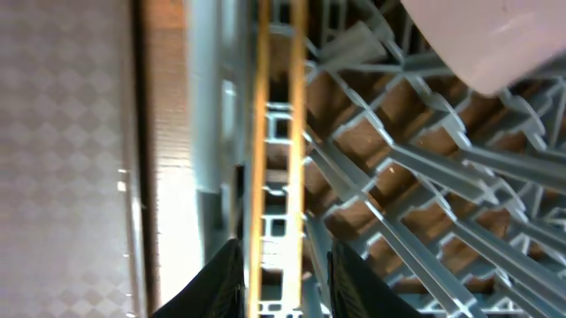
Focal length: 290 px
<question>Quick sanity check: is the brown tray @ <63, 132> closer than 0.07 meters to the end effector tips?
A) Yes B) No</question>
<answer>B) No</answer>
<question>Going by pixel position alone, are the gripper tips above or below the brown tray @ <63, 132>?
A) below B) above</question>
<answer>A) below</answer>
